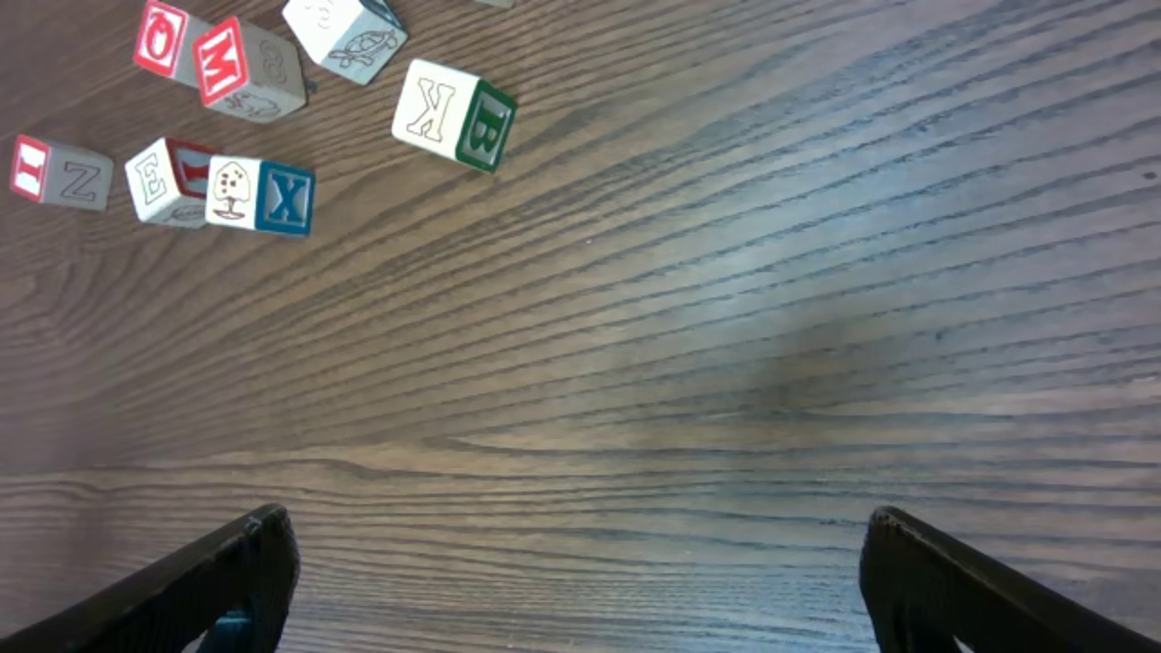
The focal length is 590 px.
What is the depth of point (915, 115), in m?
0.180
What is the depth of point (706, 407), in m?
0.207
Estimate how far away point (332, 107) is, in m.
0.266
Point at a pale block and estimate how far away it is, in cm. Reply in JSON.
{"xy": [62, 175], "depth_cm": 30.6}
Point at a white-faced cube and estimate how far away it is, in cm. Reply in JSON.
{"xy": [349, 29], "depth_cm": 22.7}
